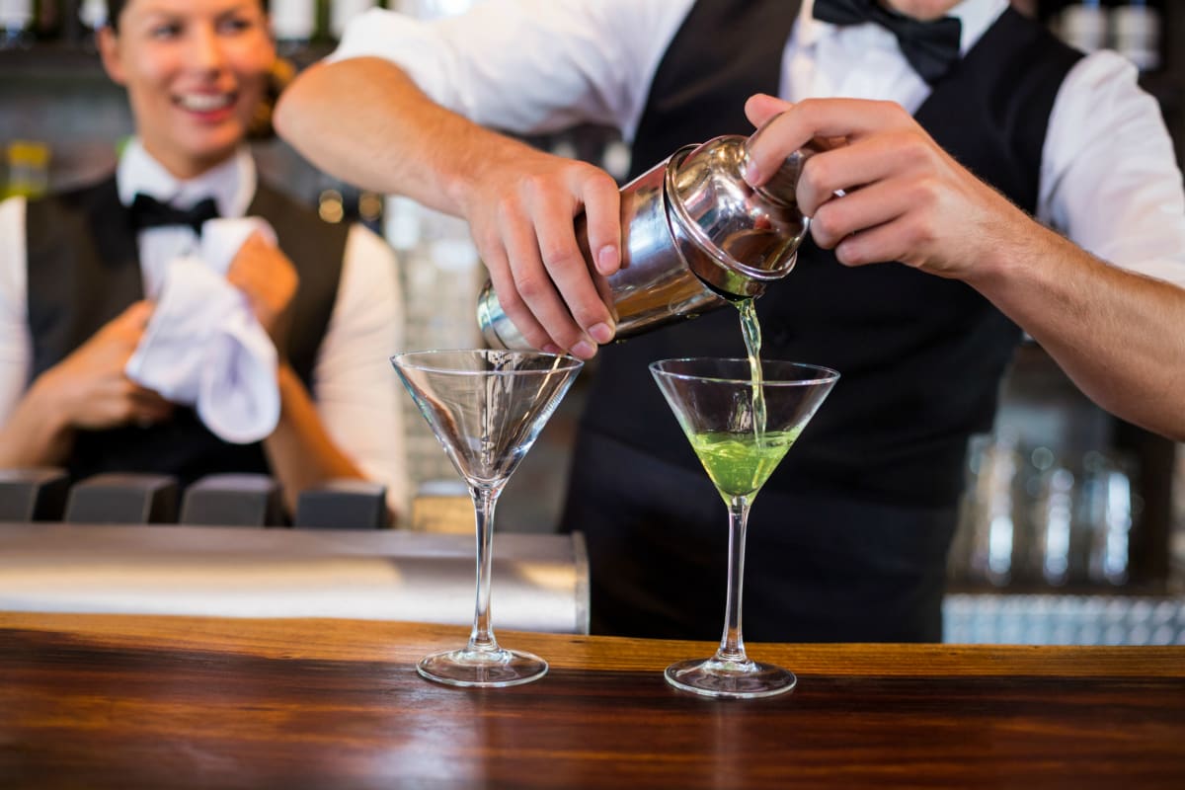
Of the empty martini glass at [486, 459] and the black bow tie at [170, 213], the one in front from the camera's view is the empty martini glass.
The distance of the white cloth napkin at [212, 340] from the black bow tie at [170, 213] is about 35cm.
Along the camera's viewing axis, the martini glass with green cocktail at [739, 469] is 99cm out.
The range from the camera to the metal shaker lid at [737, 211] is 97cm.
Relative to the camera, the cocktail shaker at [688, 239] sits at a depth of 99cm.
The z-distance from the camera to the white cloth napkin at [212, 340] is 160cm.
